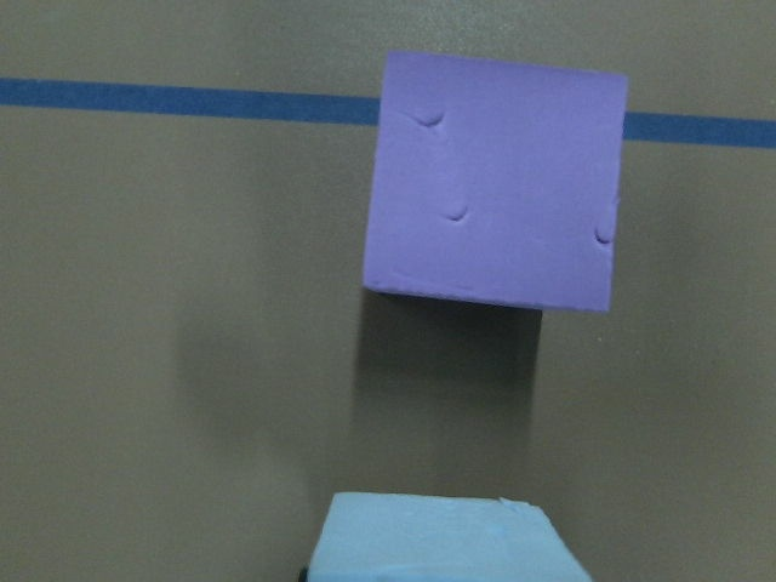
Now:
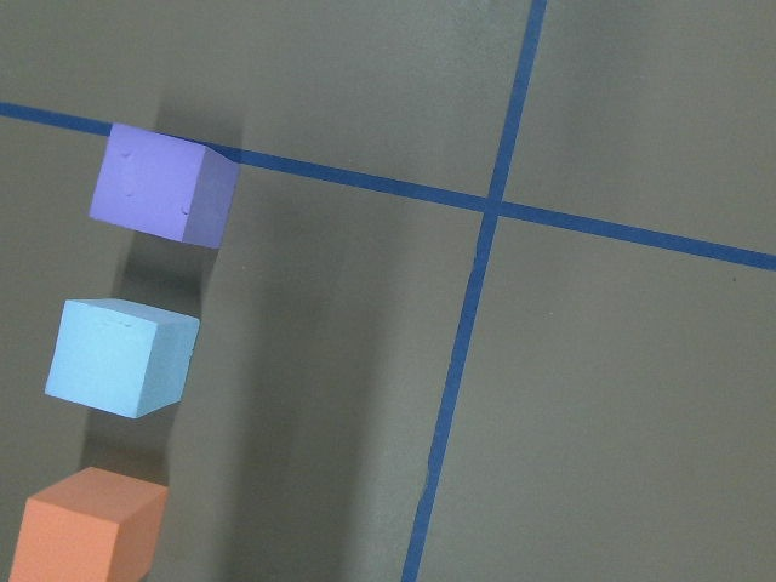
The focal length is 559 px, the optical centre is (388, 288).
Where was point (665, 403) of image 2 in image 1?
out of view
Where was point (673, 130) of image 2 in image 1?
out of view
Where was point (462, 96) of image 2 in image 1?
out of view
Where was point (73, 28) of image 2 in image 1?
out of view
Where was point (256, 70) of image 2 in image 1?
out of view
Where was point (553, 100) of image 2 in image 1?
out of view
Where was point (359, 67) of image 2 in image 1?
out of view
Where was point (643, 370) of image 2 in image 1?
out of view
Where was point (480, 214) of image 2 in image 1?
out of view
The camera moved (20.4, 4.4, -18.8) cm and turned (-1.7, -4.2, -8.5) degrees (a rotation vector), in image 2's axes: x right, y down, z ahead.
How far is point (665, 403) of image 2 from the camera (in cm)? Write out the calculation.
Same point in image 1: out of view, so can't triangulate
Depth ≈ 35.8 cm
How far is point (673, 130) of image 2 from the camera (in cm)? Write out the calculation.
Same point in image 1: out of view, so can't triangulate
Depth ≈ 35.8 cm
